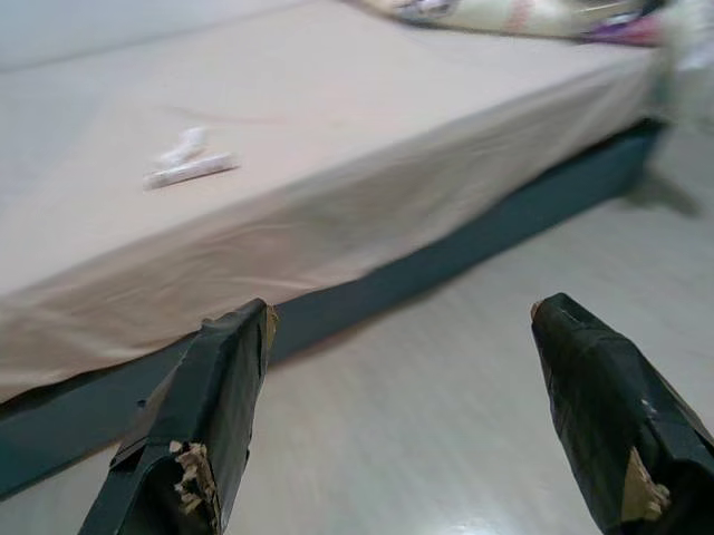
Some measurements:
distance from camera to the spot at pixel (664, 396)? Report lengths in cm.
approx. 6.7 centimetres

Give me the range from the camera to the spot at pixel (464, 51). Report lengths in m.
approx. 0.971 metres

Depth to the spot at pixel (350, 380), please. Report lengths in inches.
approx. 35.7 inches

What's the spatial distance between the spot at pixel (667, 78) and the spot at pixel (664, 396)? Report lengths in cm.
approx. 117.4 centimetres

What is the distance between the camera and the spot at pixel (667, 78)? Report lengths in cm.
approx. 96.6 centimetres

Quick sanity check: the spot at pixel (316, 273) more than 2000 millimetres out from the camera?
no

